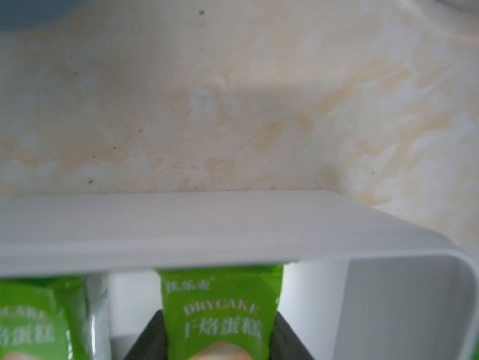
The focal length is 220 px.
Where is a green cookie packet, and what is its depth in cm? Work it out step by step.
Location: (219, 303)
Endpoints: (165, 325), (274, 320)
Apparent span = √((274 - 165)² + (325 - 320)²) = 109 px
Actual span ≈ 3.7 cm
Distance = focal length × actual span / apparent span = 220 × 3.7 / 109 = 7.5 cm
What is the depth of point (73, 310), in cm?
7.9
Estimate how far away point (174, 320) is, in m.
0.073
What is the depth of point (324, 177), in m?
0.104
